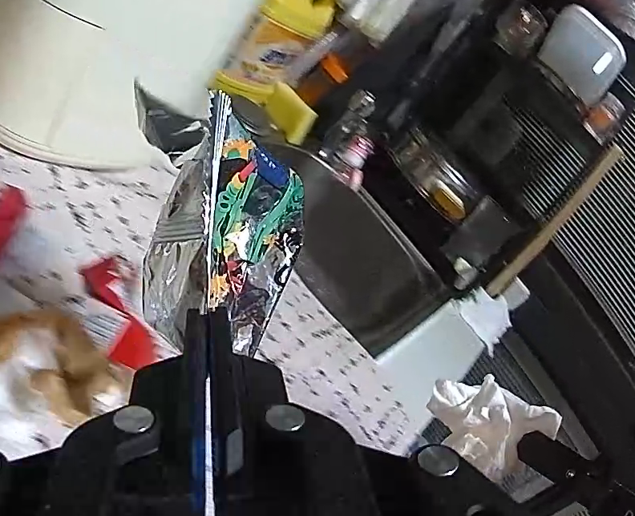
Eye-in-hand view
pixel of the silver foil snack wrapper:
227,230
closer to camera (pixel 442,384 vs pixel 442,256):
Pixel 442,384.
